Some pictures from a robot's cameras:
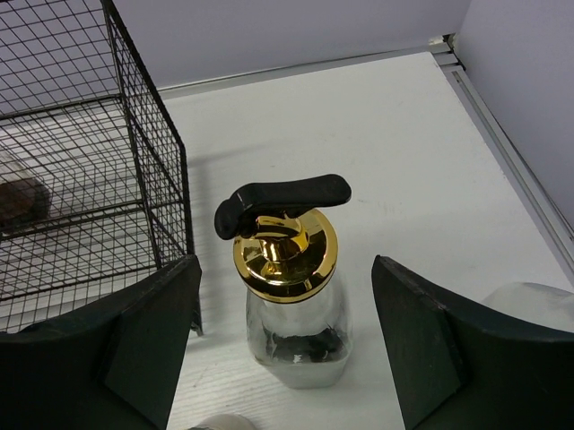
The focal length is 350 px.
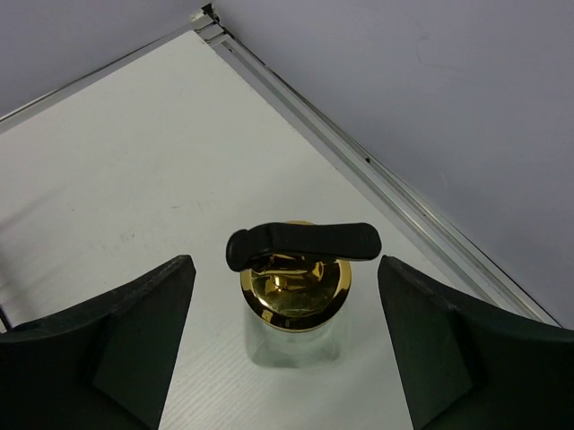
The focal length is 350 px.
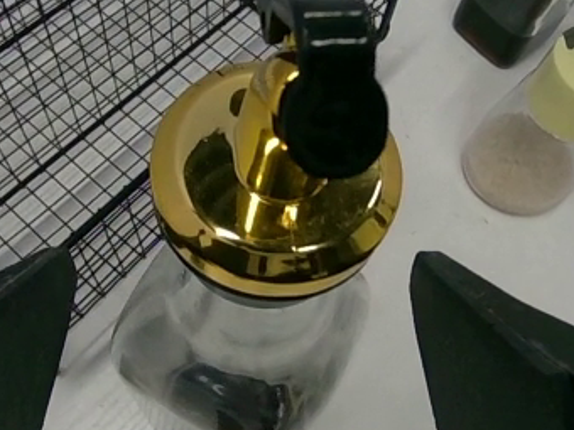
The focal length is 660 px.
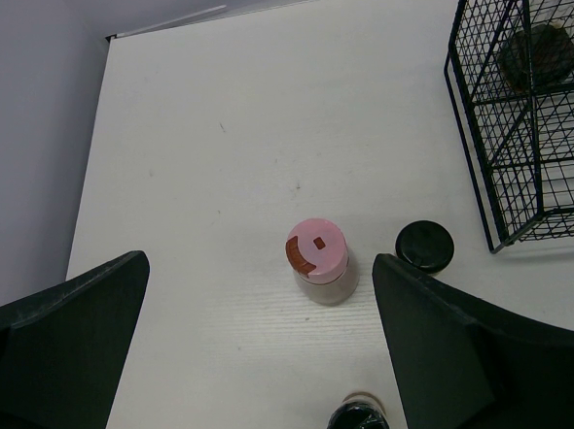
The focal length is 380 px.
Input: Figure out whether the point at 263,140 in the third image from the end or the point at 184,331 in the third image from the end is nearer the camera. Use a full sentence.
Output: Between the point at 184,331 in the third image from the end and the point at 263,140 in the third image from the end, the one more in the foreground is the point at 184,331 in the third image from the end.
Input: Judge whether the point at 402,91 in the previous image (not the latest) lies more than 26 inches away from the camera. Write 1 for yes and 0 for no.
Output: 0
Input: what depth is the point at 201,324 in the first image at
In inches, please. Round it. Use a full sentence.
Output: Seen from the camera, the point at 201,324 in the first image lies at a depth of 14 inches.
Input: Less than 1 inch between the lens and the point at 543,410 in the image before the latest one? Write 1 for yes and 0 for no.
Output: 0
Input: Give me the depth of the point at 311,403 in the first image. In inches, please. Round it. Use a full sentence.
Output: The camera is separated from the point at 311,403 in the first image by 13 inches.
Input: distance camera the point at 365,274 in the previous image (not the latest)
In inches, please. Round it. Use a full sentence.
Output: The point at 365,274 in the previous image (not the latest) appears at a camera distance of 14 inches.
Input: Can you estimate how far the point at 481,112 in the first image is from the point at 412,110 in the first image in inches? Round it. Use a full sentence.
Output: As the crow flies, the point at 412,110 in the first image to the point at 481,112 in the first image is 4 inches.
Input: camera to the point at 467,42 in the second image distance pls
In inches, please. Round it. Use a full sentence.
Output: The distance from the camera to the point at 467,42 in the second image is 11 inches.
